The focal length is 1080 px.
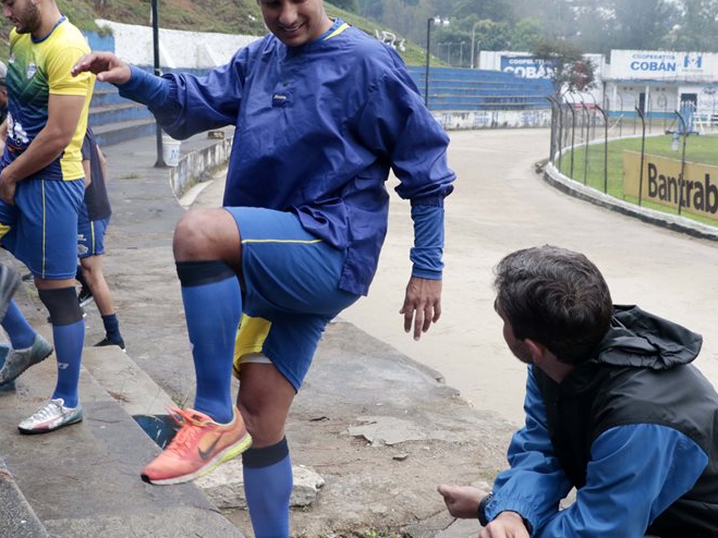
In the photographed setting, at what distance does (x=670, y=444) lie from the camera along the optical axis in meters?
2.28

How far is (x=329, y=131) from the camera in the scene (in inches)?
109

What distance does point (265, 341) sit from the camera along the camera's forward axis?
2850mm

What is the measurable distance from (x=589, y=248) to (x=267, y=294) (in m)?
12.6

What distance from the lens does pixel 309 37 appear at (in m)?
2.85

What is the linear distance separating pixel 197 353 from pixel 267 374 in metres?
0.22

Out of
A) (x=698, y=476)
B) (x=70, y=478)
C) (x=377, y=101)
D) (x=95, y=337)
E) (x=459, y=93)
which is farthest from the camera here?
(x=459, y=93)

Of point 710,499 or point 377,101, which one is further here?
point 377,101

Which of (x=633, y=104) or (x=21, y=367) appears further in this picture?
(x=633, y=104)

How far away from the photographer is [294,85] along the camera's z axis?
283cm

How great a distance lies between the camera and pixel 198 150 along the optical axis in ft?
74.8

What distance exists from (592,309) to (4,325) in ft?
9.59

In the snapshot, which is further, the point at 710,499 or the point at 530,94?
the point at 530,94

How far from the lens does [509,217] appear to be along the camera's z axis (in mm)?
18498

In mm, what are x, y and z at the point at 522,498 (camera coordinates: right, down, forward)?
(380, 535, 2507)

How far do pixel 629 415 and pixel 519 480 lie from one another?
388 mm

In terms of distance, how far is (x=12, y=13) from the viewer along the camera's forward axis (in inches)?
168

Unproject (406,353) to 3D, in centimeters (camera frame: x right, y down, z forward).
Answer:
(38, 67, 856)

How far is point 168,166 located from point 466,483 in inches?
587

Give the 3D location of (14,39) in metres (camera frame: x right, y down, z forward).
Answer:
(-1.46, -0.97, 4.53)

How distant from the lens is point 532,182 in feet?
84.1

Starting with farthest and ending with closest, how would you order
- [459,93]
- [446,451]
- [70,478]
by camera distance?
[459,93] → [446,451] → [70,478]

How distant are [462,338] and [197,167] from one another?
14.0 metres
